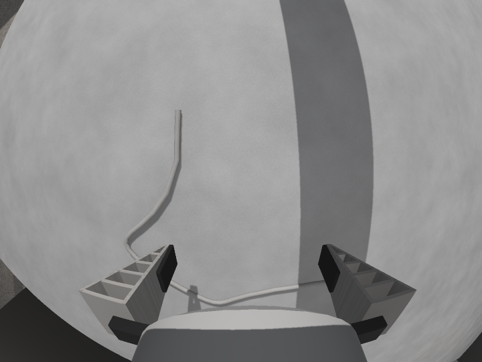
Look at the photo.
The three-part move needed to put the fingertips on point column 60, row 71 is 155 mm left, 124 mm up and 43 mm forward.
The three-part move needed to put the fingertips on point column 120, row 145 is 86 mm left, 56 mm up and 36 mm forward.
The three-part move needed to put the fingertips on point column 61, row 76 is 153 mm left, 119 mm up and 43 mm forward.
